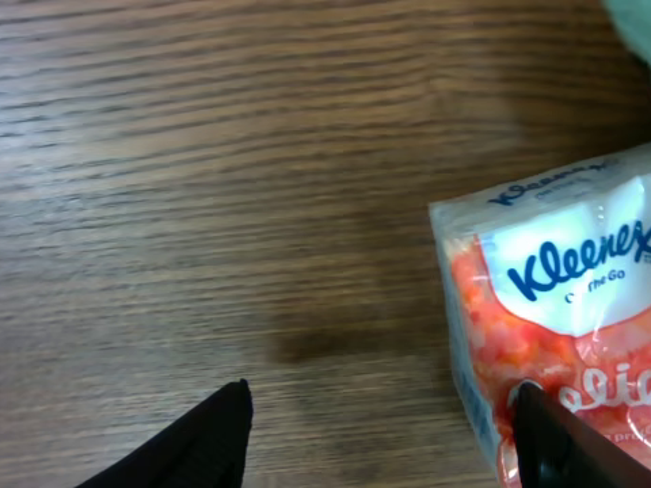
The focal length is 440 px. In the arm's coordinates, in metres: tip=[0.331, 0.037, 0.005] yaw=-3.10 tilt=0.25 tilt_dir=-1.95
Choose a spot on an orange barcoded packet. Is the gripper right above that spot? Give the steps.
Orange barcoded packet: at (583, 250)
Where the gripper would land: (374, 364)
Error right in the image ≈ 0.038 m
Error up in the image ≈ 0.035 m
Image right, in the arm's axes = (cos(yaw), sin(yaw)) = (cos(-3.10), sin(-3.10)) = (-0.999, -0.042)
Image up, in the arm's axes = (-sin(yaw), cos(yaw)) = (0.042, -0.999)
Move = error right × image right + error up × image up = 0.038 × (-0.999, -0.042) + 0.035 × (0.042, -0.999) = (-0.036, -0.037) m
New position = tip + move = (0.331, 0.037) + (-0.036, -0.037) = (0.295, 0.000) m
Length of the move = √((-0.036)² + (-0.037)²) = 0.052 m
Lined up (within 0.02 m)? 0.052 ≥ 0.02, so no
